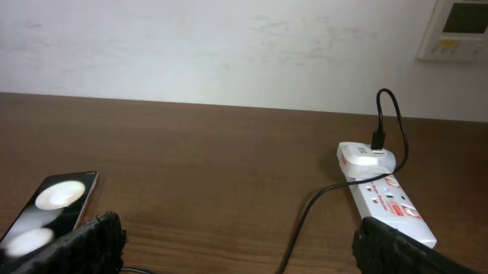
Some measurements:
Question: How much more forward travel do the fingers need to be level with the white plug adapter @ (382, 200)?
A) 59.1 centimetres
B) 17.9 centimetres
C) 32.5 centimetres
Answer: B)

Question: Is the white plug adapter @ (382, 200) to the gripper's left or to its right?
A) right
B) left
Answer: A)

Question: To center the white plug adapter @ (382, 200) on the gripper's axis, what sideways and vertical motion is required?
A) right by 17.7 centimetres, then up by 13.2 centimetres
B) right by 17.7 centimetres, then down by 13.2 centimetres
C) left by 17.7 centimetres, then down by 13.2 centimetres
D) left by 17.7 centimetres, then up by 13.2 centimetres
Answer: B)

